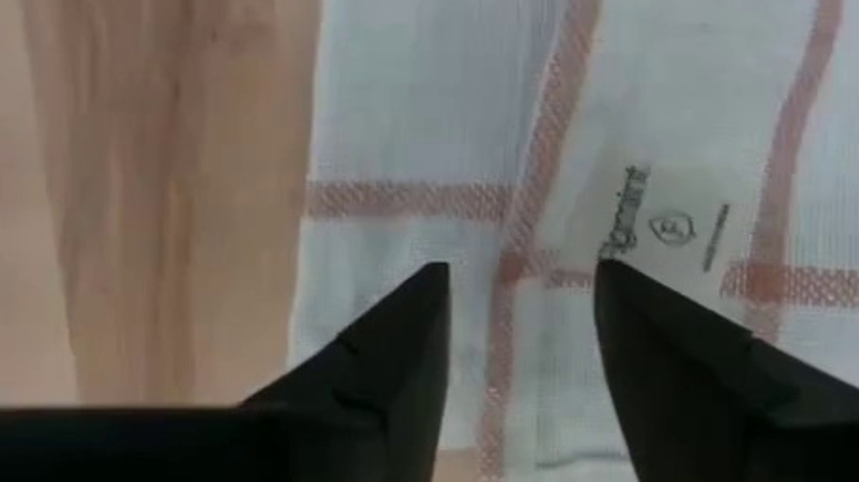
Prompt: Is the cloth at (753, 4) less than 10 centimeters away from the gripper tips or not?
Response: yes

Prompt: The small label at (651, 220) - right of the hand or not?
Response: yes

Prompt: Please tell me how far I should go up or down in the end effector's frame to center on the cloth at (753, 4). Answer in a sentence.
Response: In the end effector's frame, the vertical correction needed to align with the cloth at (753, 4) is 49 millimeters up.

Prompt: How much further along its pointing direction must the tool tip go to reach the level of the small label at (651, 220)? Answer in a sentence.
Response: The gripper's remaining advance to be level with the small label at (651, 220) is 9 millimeters.

